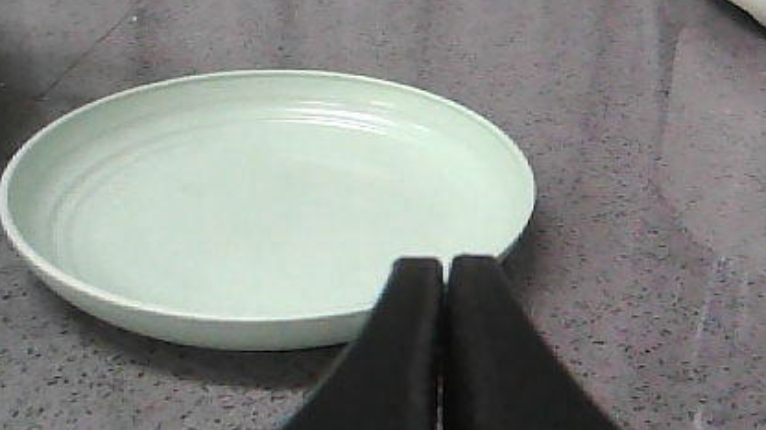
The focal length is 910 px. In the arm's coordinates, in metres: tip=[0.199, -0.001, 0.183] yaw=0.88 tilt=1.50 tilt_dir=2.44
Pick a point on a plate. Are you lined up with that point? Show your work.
Plate: pixel (229, 207)
Spot straight below the gripper: below the picture
Offset right in the picture ≈ -0.073 m
Offset up in the picture ≈ 0.216 m
Picture right, in the arm's axes = (cos(yaw), sin(yaw)) = (cos(0.88), sin(0.88)) = (0.637, 0.771)
Picture up, in the arm's axes = (-sin(yaw), cos(yaw)) = (-0.771, 0.637)
Move = offset right × picture right + offset up × picture up = -0.073 × (0.637, 0.771) + 0.216 × (-0.771, 0.637) = (-0.213, 0.081) m
Goal = tip + move = (0.199, -0.001) + (-0.213, 0.081) = (-0.014, 0.080) m
Distance to move = √((-0.213)² + 0.081²) = 0.228 m
Lined up (within 0.02 m)? 0.228 ≥ 0.02, so no
